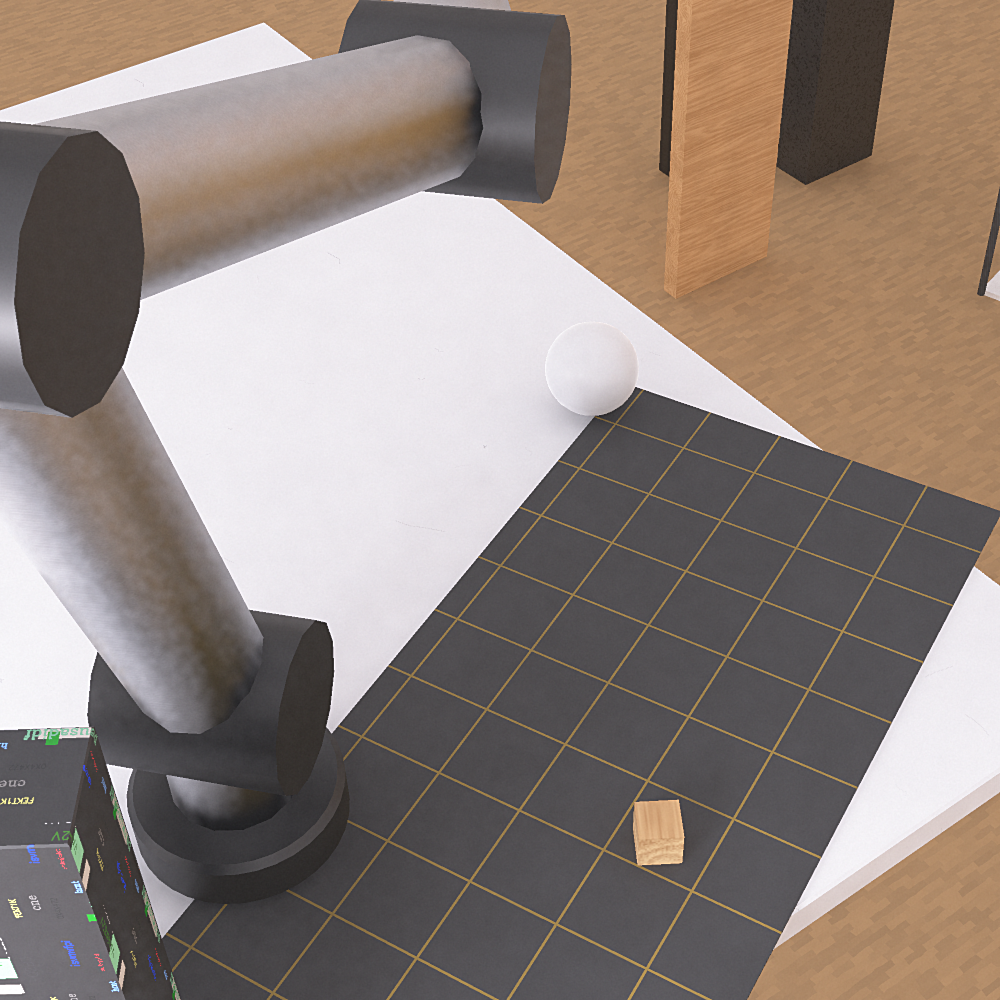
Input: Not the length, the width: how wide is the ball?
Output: 65 mm
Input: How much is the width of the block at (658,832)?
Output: 26 mm
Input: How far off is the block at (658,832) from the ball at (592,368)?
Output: 365 mm
